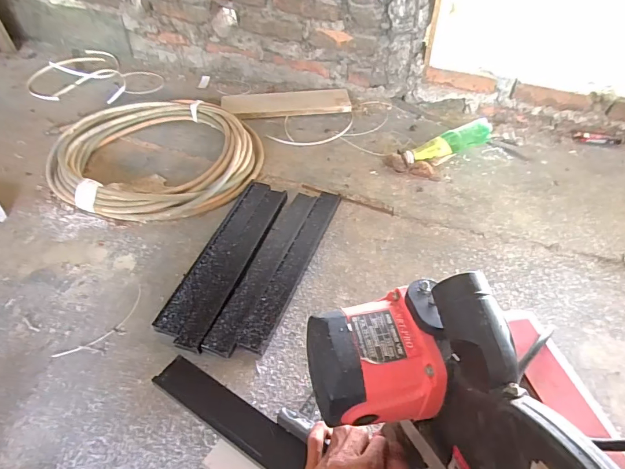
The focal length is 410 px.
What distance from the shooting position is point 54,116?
1032 mm

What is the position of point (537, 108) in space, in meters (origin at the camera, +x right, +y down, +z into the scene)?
(0.579, -0.323, 1.041)

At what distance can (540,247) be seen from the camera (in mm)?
784

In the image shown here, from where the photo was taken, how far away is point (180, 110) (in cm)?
101.7

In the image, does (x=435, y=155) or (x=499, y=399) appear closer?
(x=499, y=399)

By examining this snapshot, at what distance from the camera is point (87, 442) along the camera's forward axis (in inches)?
21.18

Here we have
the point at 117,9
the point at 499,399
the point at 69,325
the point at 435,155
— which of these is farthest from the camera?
the point at 117,9

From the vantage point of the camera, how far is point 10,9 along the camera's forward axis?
1254 millimetres

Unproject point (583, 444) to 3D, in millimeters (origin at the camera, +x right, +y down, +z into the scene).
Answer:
(148, 114, 221)

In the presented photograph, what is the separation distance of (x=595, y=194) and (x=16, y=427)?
1.129 meters

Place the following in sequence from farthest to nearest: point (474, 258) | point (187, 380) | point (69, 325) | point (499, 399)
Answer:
point (474, 258)
point (69, 325)
point (187, 380)
point (499, 399)

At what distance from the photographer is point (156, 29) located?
1.206 meters

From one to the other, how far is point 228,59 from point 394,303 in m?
1.060

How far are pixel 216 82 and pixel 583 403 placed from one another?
1.156m

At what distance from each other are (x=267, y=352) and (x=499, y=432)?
40.9 centimetres

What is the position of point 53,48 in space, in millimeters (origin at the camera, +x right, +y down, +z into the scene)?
(-819, -589, 1283)

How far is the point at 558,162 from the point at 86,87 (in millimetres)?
1233

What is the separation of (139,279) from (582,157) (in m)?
1.033

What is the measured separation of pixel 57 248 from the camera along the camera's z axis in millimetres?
757

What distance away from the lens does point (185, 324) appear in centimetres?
65.0

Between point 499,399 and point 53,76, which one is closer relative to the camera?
point 499,399

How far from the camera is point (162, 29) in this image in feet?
3.940

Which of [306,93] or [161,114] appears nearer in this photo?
[161,114]
